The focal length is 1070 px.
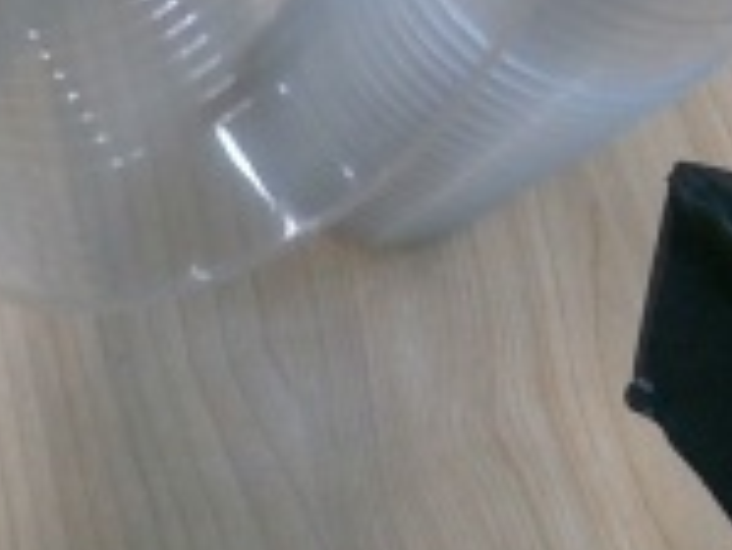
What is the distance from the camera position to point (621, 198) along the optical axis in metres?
0.300

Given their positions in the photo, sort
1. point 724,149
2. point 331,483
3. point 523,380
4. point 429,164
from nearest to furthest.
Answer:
point 429,164
point 331,483
point 523,380
point 724,149

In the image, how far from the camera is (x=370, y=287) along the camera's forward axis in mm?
262

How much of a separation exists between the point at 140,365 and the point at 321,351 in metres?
0.043

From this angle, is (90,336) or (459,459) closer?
(90,336)

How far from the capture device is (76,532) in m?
0.220

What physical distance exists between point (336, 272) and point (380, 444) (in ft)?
0.134

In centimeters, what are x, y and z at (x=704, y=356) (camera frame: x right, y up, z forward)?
(2.8, -0.7, 9.7)

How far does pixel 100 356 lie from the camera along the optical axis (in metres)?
0.231

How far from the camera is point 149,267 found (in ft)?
0.430

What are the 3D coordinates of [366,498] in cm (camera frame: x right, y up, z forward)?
(-0.1, -5.0, 24.8)

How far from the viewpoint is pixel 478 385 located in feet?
0.878

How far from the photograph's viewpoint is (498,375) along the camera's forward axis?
0.270m

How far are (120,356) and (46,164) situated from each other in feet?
0.370

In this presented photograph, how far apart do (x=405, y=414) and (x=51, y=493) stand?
0.084 meters

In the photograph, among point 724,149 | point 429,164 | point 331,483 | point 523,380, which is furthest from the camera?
point 724,149

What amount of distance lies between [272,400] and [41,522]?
0.058 metres

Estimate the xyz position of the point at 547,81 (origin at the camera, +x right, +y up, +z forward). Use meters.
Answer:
(0.030, 0.033, 0.184)

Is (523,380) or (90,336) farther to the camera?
(523,380)

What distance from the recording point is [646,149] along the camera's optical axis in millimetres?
308

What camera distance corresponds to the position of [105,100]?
0.453 feet

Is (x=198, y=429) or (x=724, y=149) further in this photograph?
(x=724, y=149)

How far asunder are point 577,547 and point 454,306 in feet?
0.202
